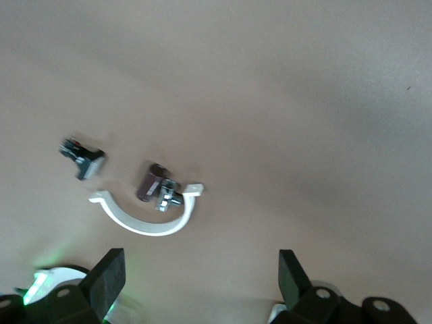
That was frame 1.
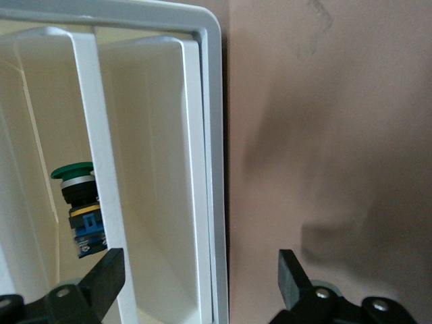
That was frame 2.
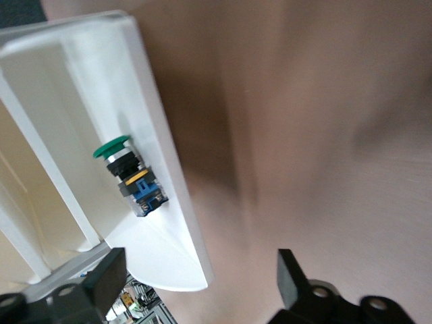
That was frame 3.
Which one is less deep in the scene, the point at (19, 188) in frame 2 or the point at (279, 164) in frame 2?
the point at (279, 164) in frame 2
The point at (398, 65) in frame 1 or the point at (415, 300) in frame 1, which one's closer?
the point at (398, 65) in frame 1
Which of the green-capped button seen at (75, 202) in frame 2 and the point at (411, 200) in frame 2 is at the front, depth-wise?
the point at (411, 200) in frame 2
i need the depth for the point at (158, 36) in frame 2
6.8 in
